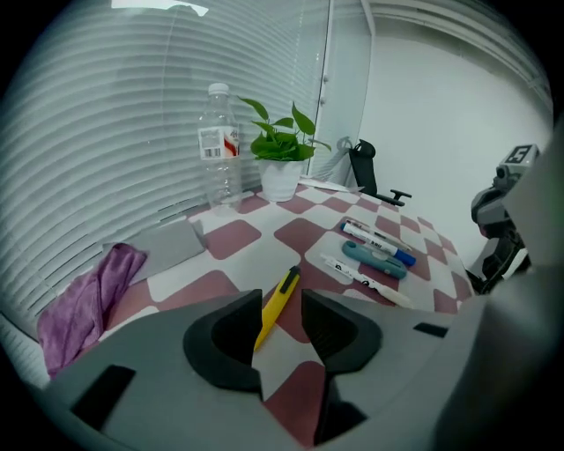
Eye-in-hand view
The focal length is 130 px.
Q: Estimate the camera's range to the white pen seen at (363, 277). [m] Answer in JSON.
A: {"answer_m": 0.145}
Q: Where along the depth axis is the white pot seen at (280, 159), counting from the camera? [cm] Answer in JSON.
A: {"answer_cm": 23.4}
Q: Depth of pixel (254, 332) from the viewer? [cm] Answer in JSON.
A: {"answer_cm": 8.6}
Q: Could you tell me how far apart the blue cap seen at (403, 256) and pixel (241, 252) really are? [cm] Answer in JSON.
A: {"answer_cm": 26.1}
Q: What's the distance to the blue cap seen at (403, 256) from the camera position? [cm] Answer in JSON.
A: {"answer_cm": 17.7}
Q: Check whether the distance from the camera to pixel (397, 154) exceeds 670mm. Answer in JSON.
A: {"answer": true}
